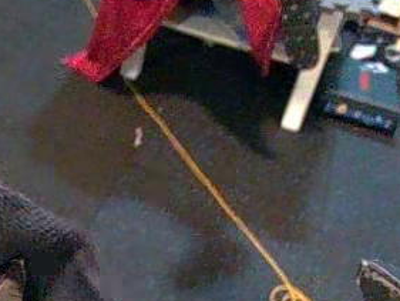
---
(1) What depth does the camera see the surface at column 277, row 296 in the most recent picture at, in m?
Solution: 1.06 meters
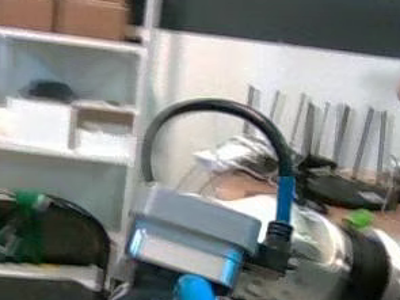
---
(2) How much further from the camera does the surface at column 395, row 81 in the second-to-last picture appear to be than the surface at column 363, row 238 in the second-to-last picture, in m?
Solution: 0.43 meters
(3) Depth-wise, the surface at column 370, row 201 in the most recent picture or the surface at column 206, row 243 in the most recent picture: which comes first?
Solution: the surface at column 206, row 243 in the most recent picture
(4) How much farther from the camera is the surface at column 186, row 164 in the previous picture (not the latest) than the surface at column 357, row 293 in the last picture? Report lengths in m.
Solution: 0.92 meters
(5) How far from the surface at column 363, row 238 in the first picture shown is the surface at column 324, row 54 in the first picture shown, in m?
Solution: 0.42 meters
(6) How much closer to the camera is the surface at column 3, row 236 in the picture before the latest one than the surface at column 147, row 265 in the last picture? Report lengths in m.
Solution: 0.11 meters
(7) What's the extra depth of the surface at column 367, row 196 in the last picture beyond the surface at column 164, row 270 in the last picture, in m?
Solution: 0.97 meters
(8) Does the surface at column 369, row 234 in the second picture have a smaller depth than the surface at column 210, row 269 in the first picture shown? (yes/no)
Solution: yes
